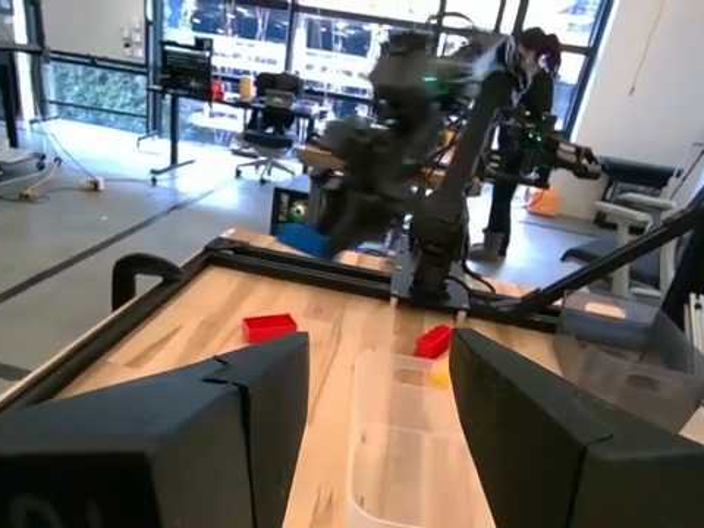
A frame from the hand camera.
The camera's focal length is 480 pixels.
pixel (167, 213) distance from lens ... 3.45 meters
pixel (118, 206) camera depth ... 3.41 meters
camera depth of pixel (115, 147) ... 4.65 meters
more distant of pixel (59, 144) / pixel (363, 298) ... Pixel (59, 144)
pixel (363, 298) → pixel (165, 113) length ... 4.51 meters
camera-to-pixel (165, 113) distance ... 4.59 meters
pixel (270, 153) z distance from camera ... 3.94 meters
